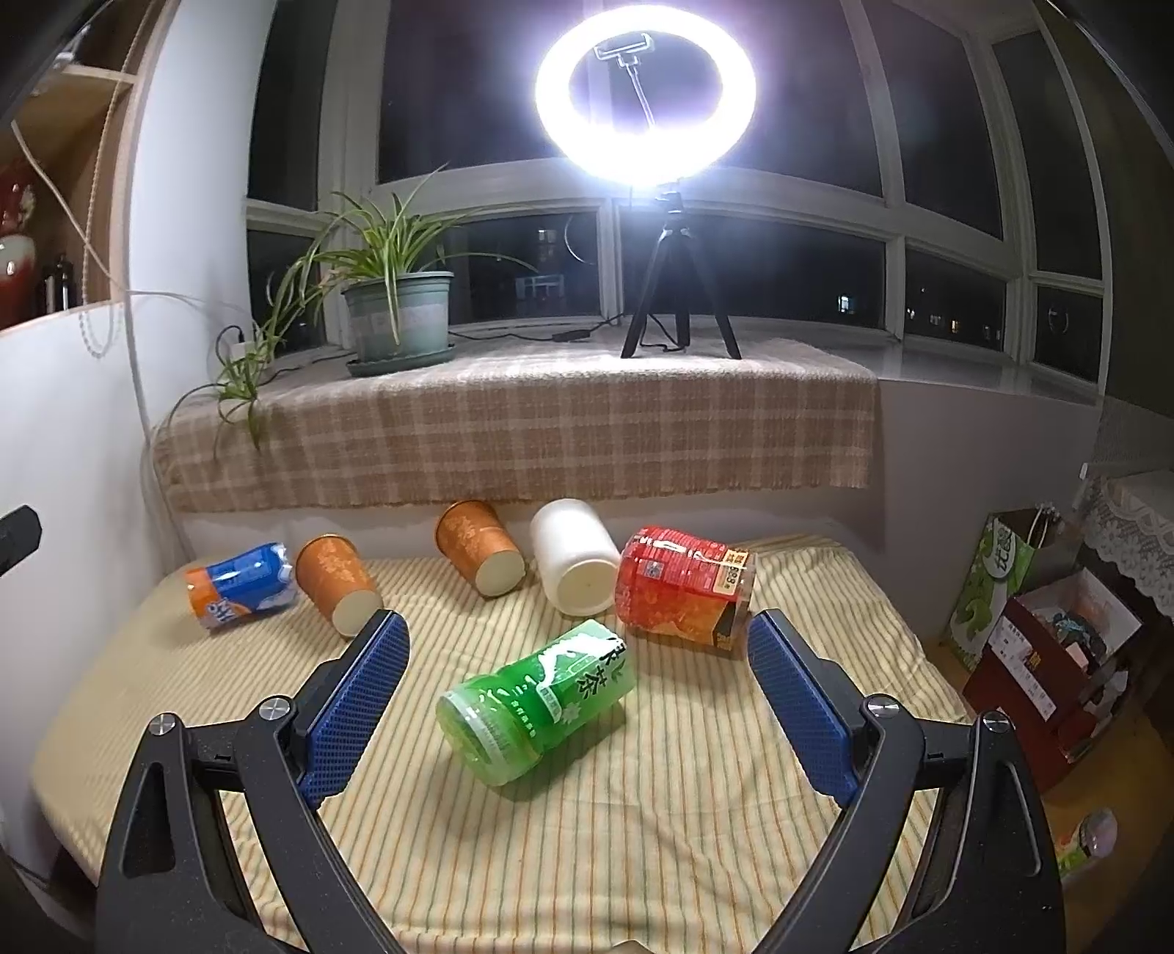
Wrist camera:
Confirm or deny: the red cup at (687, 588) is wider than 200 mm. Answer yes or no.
no
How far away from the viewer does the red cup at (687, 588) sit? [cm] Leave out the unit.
30.6
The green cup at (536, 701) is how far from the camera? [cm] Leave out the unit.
23.0
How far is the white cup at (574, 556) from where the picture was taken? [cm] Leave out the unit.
35.5
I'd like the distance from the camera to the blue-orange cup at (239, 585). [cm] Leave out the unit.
34.4
